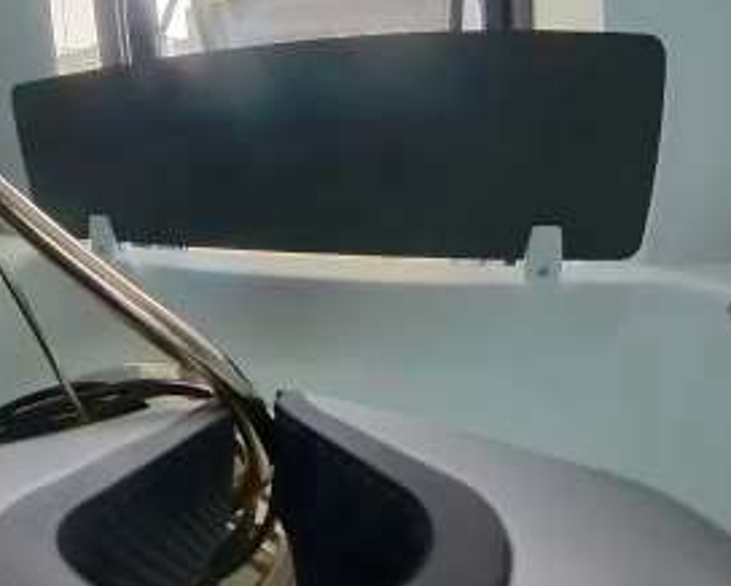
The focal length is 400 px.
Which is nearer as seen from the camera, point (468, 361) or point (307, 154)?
point (468, 361)

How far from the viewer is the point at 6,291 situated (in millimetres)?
379

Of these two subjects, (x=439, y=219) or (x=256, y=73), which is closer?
(x=256, y=73)

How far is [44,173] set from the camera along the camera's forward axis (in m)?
0.43

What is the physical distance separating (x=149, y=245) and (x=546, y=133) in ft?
1.59

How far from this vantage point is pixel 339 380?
314 mm

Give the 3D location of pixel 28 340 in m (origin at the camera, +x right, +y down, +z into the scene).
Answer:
(-0.315, 0.061, 0.311)

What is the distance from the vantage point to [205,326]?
1.177 feet

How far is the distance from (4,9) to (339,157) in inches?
29.84

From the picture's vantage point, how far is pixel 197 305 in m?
0.39

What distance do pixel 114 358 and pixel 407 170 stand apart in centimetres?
32.9

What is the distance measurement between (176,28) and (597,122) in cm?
75.8

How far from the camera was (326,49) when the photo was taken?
344mm

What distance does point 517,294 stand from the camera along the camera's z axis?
418mm

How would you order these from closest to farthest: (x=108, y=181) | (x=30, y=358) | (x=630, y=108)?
(x=30, y=358) → (x=630, y=108) → (x=108, y=181)

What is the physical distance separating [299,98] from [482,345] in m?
0.29

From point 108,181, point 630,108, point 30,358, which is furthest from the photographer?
point 108,181

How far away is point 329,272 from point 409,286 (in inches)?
3.52

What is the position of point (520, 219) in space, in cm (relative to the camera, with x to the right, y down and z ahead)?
(16.0, -7.1, 41.5)

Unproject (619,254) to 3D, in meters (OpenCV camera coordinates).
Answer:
(0.278, -0.032, 0.427)

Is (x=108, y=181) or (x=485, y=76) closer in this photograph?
(x=485, y=76)

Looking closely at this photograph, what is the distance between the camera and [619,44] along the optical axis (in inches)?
12.74

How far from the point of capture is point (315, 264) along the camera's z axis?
468mm
